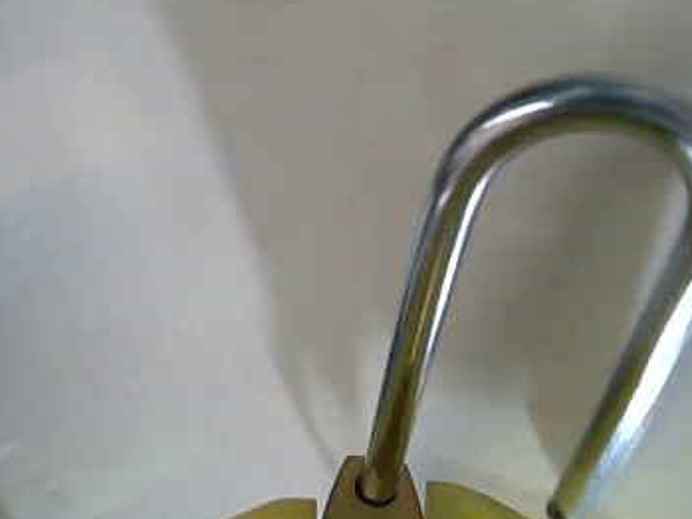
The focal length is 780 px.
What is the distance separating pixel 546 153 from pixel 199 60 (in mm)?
53

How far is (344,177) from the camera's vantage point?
3.73 inches

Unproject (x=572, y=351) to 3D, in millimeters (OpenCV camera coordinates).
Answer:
(24, 10, 81)

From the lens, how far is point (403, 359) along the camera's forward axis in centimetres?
8.4

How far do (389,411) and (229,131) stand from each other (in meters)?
0.046

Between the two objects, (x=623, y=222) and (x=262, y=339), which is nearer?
(x=623, y=222)

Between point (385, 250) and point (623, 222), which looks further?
point (385, 250)

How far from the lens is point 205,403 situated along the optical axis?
0.143 metres

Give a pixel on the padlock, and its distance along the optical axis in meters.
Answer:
[581, 109], 0.067 meters

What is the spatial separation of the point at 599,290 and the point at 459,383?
0.025 m

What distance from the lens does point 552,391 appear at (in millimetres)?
85

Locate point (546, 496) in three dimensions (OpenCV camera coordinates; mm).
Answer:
(24, 28, 91)

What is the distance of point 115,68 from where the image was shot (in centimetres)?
12.1

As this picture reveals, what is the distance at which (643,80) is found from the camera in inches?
2.55

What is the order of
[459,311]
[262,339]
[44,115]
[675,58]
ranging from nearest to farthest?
1. [675,58]
2. [459,311]
3. [262,339]
4. [44,115]

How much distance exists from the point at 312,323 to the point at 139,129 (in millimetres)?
42

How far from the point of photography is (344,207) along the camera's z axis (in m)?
0.097

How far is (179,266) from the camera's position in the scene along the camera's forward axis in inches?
5.15
